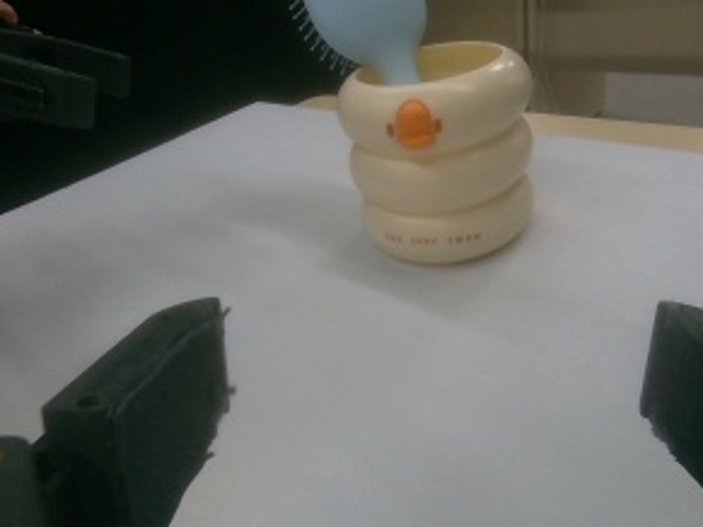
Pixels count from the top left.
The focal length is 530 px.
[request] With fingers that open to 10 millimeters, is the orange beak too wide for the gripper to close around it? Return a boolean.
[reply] true
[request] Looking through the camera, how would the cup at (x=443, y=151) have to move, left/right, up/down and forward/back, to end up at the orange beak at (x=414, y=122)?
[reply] 14 millimeters left, 10 millimeters up, 11 millimeters back
